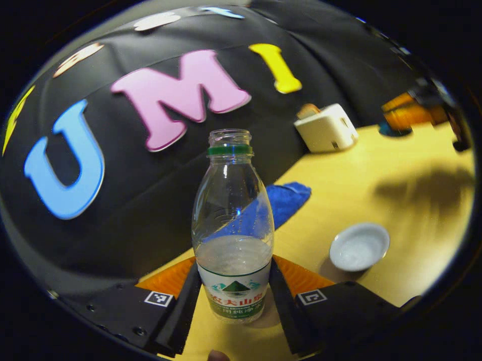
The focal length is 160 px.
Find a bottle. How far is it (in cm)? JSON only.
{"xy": [233, 223], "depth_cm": 8.8}
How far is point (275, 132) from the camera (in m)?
0.484
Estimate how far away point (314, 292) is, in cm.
6.1
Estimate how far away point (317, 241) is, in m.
0.223
